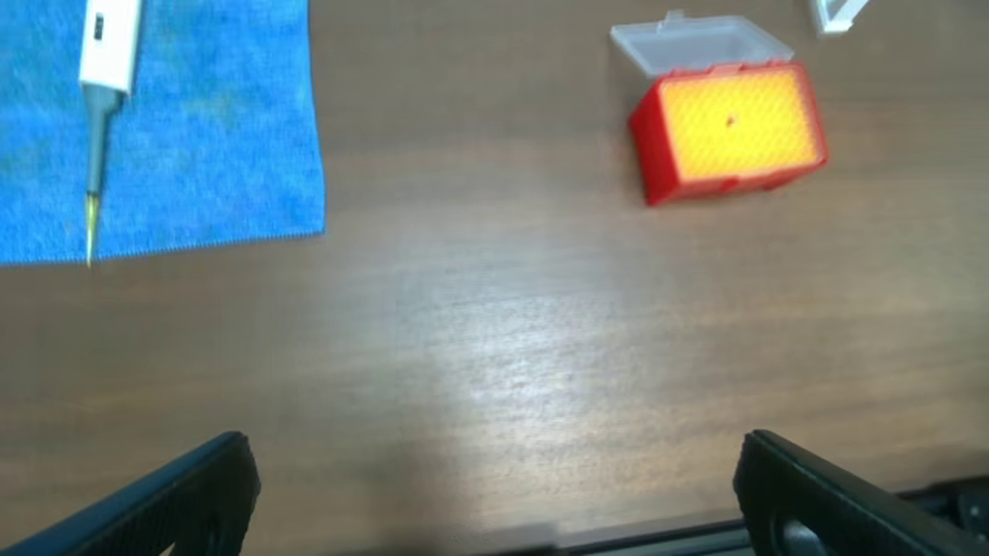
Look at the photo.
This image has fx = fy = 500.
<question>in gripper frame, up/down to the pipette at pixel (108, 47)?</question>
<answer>Viewed through the wrist-mounted camera, the pipette at pixel (108, 47) is displaced vertically from the gripper's boresight by 64 millimeters up.</answer>
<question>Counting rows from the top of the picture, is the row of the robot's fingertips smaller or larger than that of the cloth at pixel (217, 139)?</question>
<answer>The row number is larger for the robot's fingertips.</answer>
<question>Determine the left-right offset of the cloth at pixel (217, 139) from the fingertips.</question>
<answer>Compared with the fingertips, the cloth at pixel (217, 139) sits off to the side by 229 millimeters left.</answer>
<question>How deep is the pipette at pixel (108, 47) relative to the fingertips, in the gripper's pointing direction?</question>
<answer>The along-axis distance from the fingertips to the pipette at pixel (108, 47) works out to 322 millimeters.</answer>
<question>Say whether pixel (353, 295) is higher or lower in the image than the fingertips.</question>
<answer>In the image, pixel (353, 295) appears higher than the fingertips.</answer>
